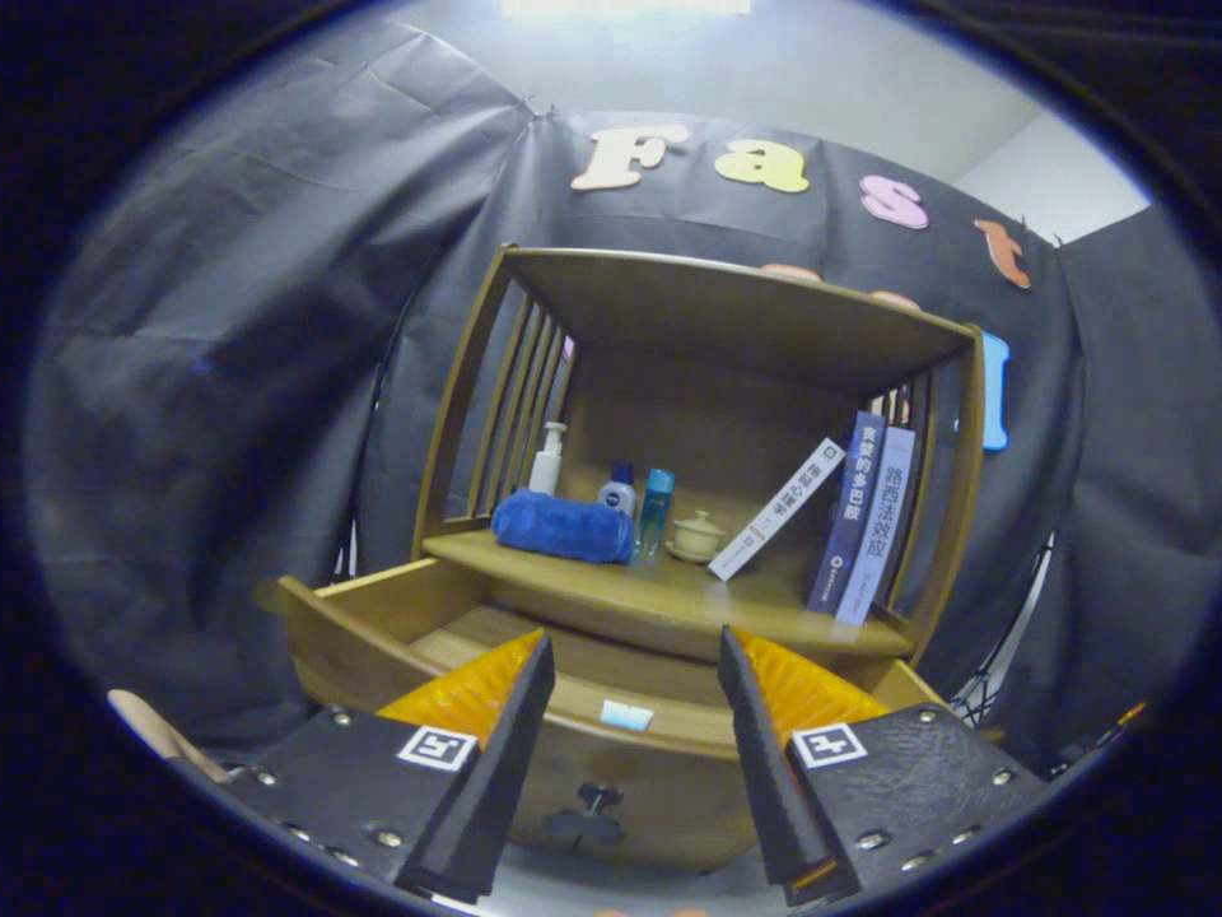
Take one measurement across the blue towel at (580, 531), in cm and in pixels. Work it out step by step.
True size ≈ 17.2 cm
Endpoints: (494, 513), (633, 542)
Apparent size = √((633 - 494)² + (542 - 513)²) = 142 px
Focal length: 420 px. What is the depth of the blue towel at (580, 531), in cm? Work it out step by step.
Depth = focal length × true size / apparent size = 420 × 17.2 / 142 = 50.9 cm
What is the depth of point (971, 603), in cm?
64.6
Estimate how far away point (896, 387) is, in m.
0.552
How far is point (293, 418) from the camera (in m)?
0.520
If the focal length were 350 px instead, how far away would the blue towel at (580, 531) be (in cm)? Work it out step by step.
Depth = focal length × true size / apparent size = 350 × 17.2 / 142 = 42.4 cm
